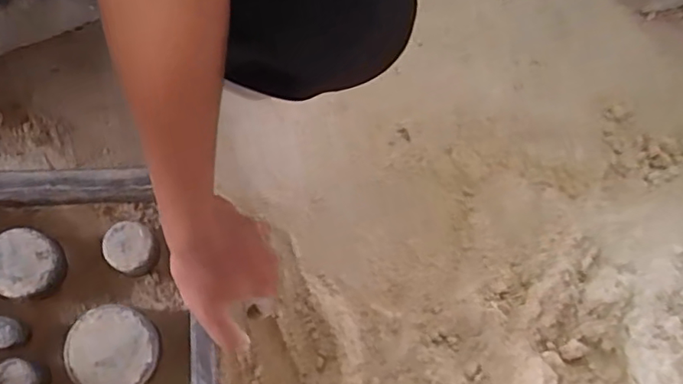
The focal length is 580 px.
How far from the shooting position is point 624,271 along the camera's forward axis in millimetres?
633

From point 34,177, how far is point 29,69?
21.2 cm

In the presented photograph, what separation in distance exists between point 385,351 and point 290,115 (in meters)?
0.284

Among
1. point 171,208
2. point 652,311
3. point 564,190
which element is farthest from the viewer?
point 564,190

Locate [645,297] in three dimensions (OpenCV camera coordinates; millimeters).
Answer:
(295, 104, 625)

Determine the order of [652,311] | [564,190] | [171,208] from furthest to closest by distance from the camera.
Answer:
[564,190] > [652,311] > [171,208]

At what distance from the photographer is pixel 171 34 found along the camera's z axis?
290 millimetres

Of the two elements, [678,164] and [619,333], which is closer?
[619,333]

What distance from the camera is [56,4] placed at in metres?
0.589

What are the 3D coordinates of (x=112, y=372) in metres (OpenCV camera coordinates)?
(-0.187, 0.146, 0.449)

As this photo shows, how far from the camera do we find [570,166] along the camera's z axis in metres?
0.716

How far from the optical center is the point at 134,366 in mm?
451

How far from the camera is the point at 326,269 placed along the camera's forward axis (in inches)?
24.78

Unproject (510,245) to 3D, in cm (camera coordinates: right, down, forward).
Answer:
(17.8, 5.8, 66.1)

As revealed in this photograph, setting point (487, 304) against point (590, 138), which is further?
point (590, 138)

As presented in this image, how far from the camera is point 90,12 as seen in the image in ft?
2.097

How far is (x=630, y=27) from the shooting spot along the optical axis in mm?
804

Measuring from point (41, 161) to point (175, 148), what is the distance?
330 millimetres

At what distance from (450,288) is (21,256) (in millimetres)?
428

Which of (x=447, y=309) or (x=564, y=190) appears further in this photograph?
(x=564, y=190)

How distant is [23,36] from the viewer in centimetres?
60.6

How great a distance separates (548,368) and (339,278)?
219mm

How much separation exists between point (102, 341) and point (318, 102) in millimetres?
365
